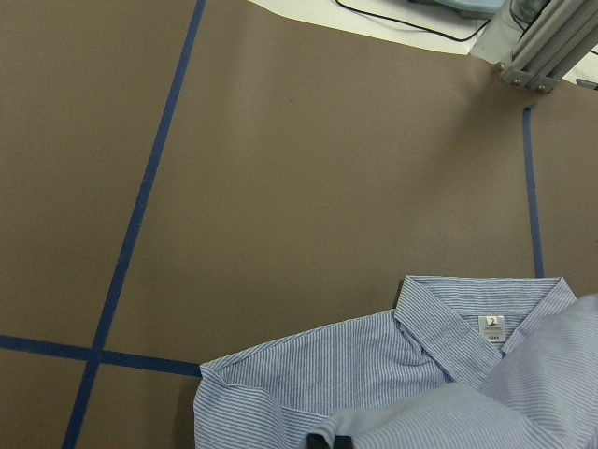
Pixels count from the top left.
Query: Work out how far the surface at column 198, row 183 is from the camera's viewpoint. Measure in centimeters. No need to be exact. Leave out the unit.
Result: 41
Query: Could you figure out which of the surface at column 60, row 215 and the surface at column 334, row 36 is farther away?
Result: surface at column 334, row 36
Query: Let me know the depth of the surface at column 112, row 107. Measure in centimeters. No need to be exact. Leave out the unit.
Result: 43
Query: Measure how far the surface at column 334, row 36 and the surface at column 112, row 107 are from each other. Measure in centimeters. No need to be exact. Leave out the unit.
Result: 27
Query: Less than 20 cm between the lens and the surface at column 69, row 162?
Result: No.
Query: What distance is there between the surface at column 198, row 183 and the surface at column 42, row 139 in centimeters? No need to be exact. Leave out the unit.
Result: 15
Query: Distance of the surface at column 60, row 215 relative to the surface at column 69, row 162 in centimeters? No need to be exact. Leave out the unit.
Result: 5
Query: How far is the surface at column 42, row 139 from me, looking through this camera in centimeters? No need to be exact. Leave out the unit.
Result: 41
